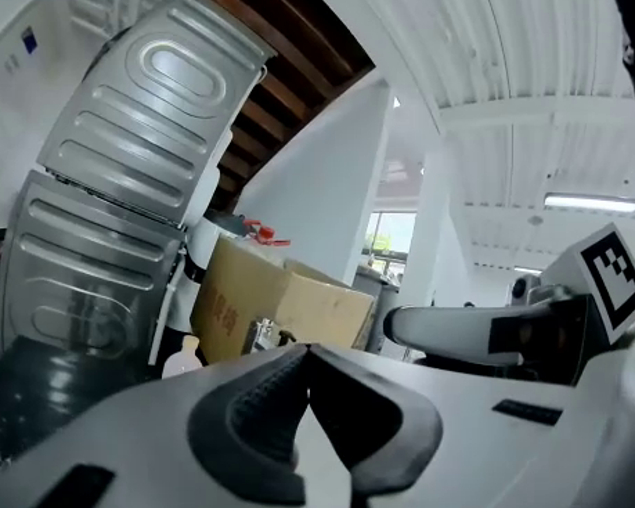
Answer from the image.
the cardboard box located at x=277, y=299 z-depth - 0.55 meters
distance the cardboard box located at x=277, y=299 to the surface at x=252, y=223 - 0.42 meters
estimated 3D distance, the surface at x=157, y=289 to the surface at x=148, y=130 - 0.47 meters
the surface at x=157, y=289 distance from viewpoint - 0.53 meters
